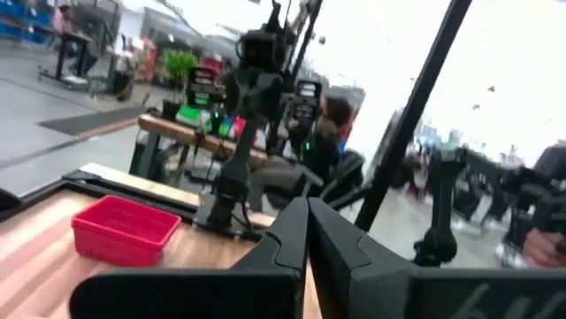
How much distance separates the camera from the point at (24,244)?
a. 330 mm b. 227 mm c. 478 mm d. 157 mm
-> c. 478 mm
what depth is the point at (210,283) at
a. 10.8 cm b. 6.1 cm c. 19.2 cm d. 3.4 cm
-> d. 3.4 cm
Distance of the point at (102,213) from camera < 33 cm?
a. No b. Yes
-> a. No
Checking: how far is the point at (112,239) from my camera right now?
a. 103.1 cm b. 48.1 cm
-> b. 48.1 cm
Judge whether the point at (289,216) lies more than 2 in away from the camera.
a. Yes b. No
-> a. Yes
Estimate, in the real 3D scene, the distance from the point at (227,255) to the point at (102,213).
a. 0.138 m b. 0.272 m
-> b. 0.272 m
